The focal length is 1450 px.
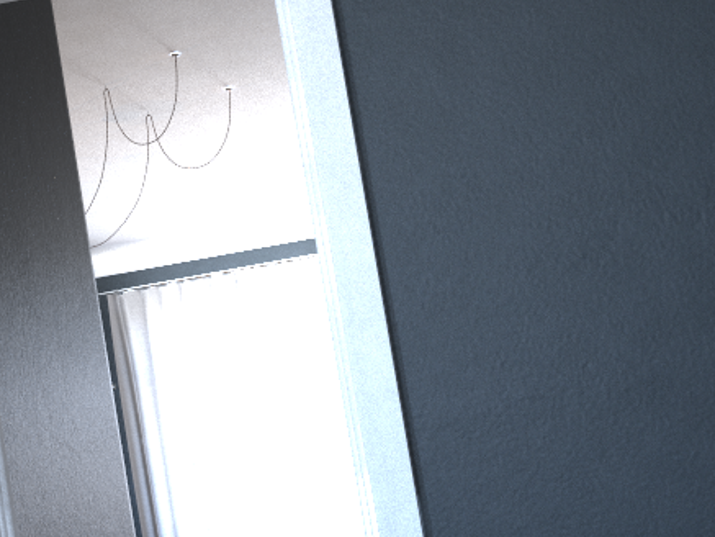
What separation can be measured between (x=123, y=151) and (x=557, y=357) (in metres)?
5.80

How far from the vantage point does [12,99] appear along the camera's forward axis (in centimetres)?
442

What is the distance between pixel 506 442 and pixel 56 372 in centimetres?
213

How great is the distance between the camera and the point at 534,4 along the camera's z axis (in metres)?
2.58

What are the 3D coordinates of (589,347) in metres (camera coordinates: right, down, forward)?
(0.40, 0.13, 2.47)

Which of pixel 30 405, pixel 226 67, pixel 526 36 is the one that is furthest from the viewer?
pixel 226 67

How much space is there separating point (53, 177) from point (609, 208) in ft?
8.30

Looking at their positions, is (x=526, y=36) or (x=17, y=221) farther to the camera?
(x=17, y=221)

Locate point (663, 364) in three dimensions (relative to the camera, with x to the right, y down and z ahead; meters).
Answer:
(0.52, 0.16, 2.44)

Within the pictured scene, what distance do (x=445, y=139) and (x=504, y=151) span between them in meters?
0.11

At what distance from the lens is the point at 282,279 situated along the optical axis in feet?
33.8

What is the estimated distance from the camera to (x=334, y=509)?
9.98 m

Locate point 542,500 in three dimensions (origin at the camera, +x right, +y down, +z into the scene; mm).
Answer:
(313, 393, 2435)

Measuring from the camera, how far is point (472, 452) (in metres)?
2.47

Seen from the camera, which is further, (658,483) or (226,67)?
(226,67)

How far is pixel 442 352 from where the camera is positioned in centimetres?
250

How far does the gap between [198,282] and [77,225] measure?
18.5 ft

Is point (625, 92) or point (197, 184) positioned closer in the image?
point (625, 92)

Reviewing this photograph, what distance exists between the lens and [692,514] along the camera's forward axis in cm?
239

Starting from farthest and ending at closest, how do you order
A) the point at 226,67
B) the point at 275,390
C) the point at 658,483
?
the point at 275,390, the point at 226,67, the point at 658,483

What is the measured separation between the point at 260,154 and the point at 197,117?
0.88m

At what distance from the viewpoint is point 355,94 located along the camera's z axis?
260cm

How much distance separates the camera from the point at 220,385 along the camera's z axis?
1025 centimetres
